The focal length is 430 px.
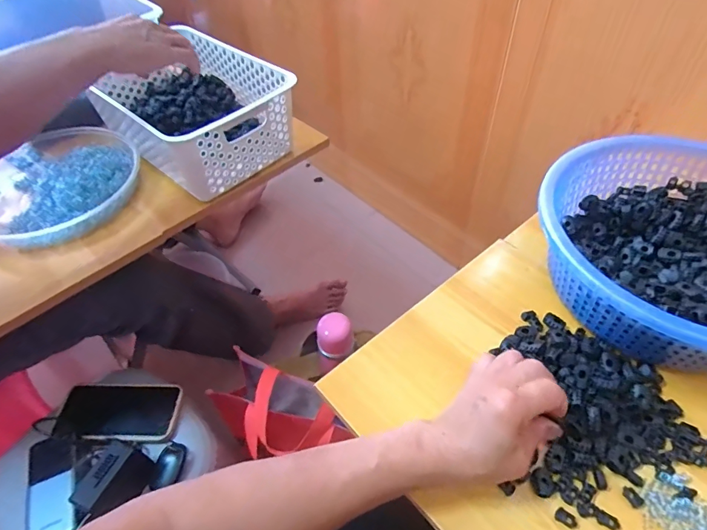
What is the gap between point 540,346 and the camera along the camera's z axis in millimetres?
431

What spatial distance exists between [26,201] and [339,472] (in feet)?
1.965

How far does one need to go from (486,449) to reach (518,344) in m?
0.156

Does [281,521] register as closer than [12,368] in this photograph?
Yes

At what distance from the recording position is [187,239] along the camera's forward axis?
1139 mm

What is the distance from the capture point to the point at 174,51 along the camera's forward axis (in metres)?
0.578

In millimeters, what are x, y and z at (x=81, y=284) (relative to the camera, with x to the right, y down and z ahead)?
(-328, 23, 523)

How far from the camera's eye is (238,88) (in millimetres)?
691

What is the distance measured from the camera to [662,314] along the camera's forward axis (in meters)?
0.344

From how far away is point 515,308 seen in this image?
1.611 ft

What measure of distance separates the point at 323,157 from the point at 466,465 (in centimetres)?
117.4

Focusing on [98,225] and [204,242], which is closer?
[98,225]

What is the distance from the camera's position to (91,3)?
0.840 metres

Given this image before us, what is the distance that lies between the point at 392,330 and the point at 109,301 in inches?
15.01

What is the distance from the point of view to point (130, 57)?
53.2 centimetres

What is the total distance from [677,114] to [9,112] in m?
0.781

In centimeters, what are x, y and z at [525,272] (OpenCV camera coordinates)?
(20.4, 0.9, 51.3)

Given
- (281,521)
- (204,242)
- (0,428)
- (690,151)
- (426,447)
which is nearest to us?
(281,521)

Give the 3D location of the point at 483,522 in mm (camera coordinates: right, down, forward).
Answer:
(103, 205, 345)

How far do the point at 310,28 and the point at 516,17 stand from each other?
55.3cm

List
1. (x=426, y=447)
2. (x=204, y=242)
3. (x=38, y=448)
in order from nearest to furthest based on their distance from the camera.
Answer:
(x=426, y=447) → (x=38, y=448) → (x=204, y=242)

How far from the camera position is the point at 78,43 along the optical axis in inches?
17.87

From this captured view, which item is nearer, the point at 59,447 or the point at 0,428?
the point at 59,447
